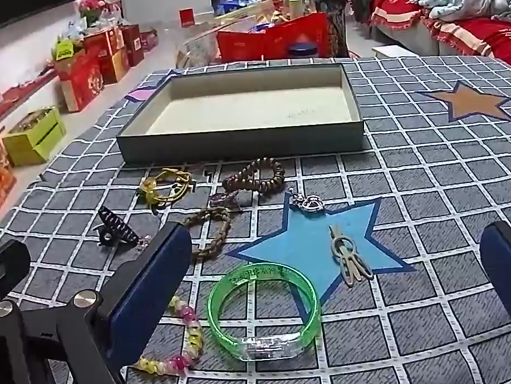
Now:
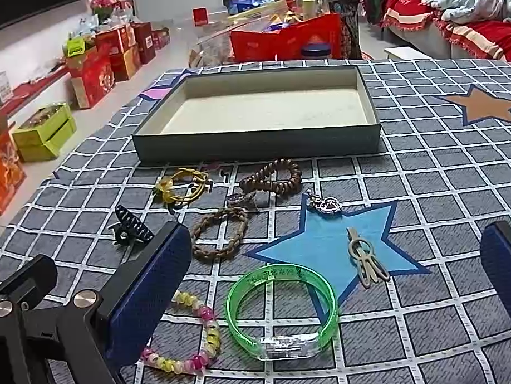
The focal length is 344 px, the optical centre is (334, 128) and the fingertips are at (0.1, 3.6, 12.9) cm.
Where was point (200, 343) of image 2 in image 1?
[183, 343]
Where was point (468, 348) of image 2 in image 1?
[455, 346]
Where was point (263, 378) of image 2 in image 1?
[245, 378]
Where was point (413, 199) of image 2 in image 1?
[398, 196]
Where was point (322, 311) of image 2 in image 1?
[305, 311]
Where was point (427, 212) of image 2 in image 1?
[411, 208]
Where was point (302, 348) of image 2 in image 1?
[284, 348]
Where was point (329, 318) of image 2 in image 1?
[311, 317]
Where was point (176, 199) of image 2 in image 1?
[159, 200]
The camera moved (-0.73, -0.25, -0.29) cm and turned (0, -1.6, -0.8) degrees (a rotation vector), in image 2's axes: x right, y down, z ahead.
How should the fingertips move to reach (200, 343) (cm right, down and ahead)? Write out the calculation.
In image 1: (183, 343)
Lens distortion: too large to triangulate
Estimated depth ≈ 17.8 cm
Right of the camera ≈ -8.6 cm
Down from the camera ≈ 13.9 cm
Offset = (right, down, depth) - fingertips = (-8.6, 13.9, 17.8) - (0.1, 3.6, 12.9) = (-8.7, 10.3, 4.9) cm
Is that point where the fingertips would close? no
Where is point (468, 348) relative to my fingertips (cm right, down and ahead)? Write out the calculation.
In image 1: (455, 346)
Lens distortion: too large to triangulate
Estimated depth ≈ 17.1 cm
Right of the camera ≈ 8.5 cm
Down from the camera ≈ 13.8 cm
Offset = (right, down, depth) - fingertips = (8.5, 13.8, 17.1) - (0.1, 3.6, 12.9) = (8.4, 10.2, 4.2) cm
Is that point where the fingertips would close? no
